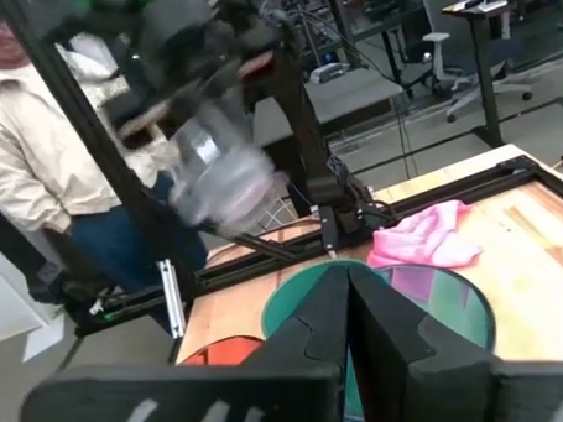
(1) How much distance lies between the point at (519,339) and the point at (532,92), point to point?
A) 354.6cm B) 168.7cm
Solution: A) 354.6cm
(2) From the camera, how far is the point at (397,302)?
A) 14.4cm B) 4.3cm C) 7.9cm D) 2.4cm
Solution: C) 7.9cm
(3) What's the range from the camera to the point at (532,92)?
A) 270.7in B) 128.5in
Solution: B) 128.5in
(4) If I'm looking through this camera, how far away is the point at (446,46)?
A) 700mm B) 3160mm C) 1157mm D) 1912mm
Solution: B) 3160mm
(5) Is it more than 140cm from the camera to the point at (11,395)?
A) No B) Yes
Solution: B) Yes
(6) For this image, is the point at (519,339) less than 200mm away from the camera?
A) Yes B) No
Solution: B) No
